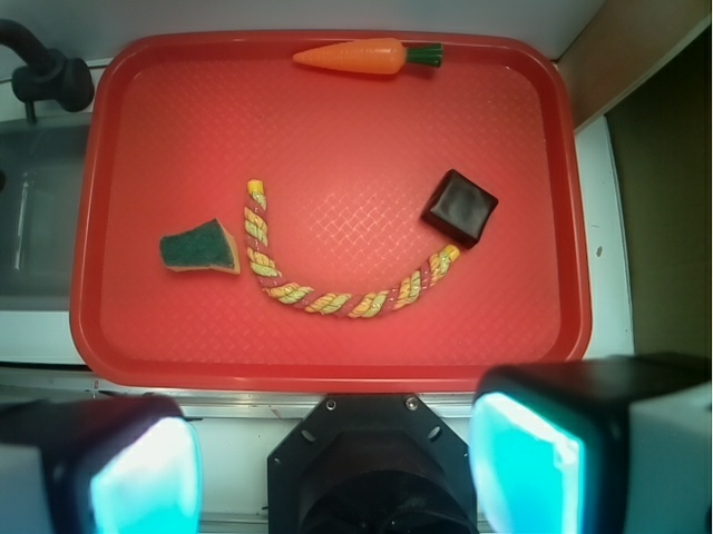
Query: Can you tell how far the green sponge @ [198, 246] is from the camera?
Result: 26.4 cm
Query: The green sponge @ [198, 246] from the surface at [577, 52], distance?
Result: 35.6 cm
Query: What distance separates the surface at [90, 135] from the camera?
Result: 28.8 cm
